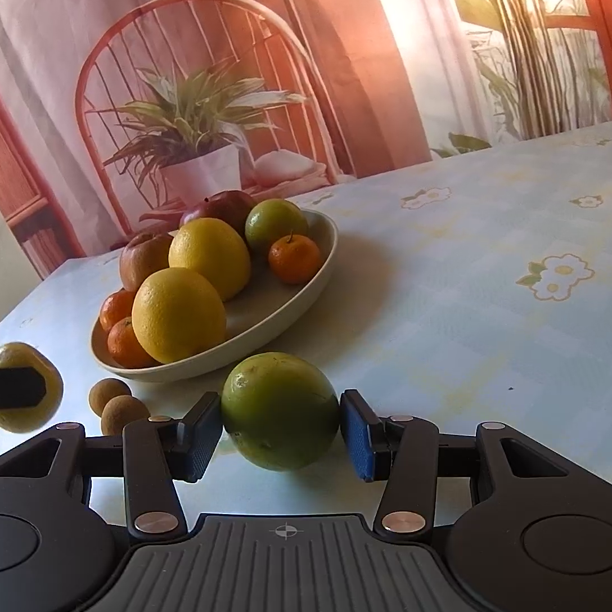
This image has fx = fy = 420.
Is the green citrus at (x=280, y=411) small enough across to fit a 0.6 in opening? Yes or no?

no

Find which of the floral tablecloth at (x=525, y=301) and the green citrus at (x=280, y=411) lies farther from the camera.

floral tablecloth

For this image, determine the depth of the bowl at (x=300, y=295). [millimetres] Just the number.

226

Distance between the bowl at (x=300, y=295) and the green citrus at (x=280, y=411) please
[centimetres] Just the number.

10.7

